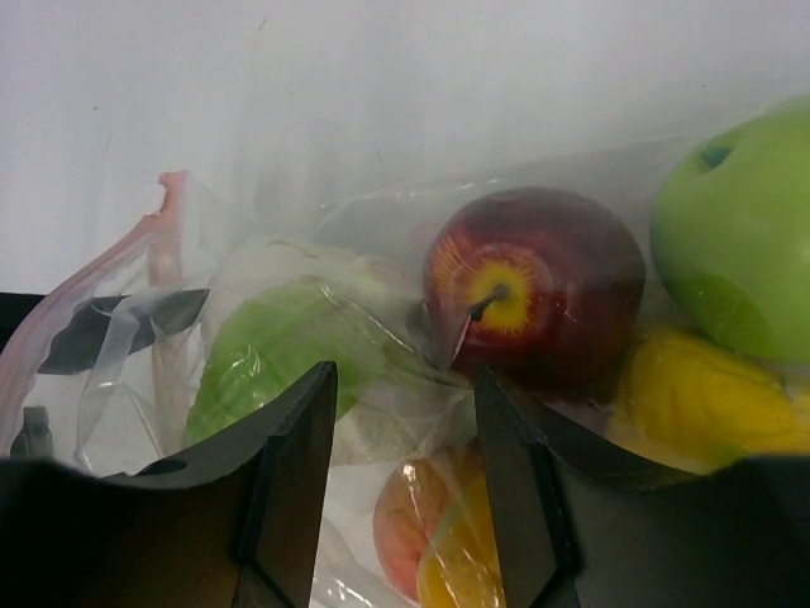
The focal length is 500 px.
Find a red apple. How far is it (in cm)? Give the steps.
Pixel: (535, 271)
Edges: (425, 260), (637, 310)
Apparent size = sqrt((637 - 425)^2 + (310 - 260)^2) = 218 px
Real size ≈ 7.1 cm
Depth = focal length * real size / apparent size = 500 * 7.1 / 218 = 16.3 cm
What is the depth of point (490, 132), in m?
0.238
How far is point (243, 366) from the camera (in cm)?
16.0
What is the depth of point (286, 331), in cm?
16.3
